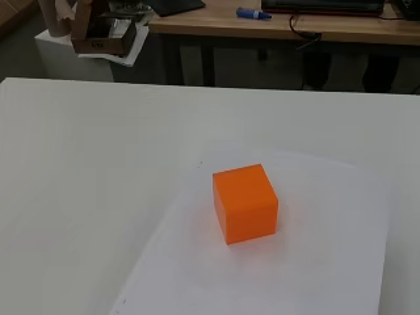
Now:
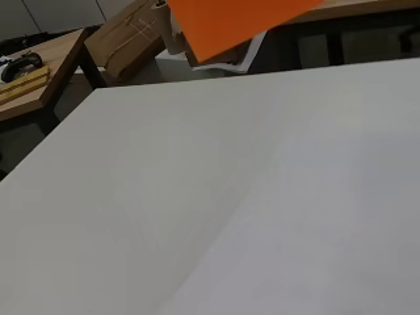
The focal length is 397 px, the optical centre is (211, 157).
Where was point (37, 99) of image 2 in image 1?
out of view
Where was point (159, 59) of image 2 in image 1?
[39, 40]
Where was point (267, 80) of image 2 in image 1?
[172, 91]
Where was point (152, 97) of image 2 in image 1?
[70, 94]
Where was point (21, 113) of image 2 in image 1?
out of view
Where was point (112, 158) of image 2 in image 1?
[42, 146]
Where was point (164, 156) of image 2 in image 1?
[93, 147]
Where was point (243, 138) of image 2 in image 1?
[158, 137]
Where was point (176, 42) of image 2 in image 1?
[60, 26]
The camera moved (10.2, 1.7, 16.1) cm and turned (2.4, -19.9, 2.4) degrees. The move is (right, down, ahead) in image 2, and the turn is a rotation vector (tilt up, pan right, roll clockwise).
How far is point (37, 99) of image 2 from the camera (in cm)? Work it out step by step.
Match in image 1: out of view, so can't triangulate
Depth by eye ~ 120.1 cm
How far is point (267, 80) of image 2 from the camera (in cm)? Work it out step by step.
Match in image 1: (172, 91)
Lens distortion: small
Corrected for the turn = (172, 91) rotated by (-2.4, 19.9, -2.4) degrees = (309, 105)
Disparity in x = 309 - 267 = 42 px
Pixels from centre = 309 - 211 = 98 px
Depth = (focal length * move right - pixels from centre * move ahead) / disparity = (397 * 10.2 - 98 * 16.1) / 42 = (4049.4 - 1577.8) / 42 = 2471.6 / 42 = 58.8 cm
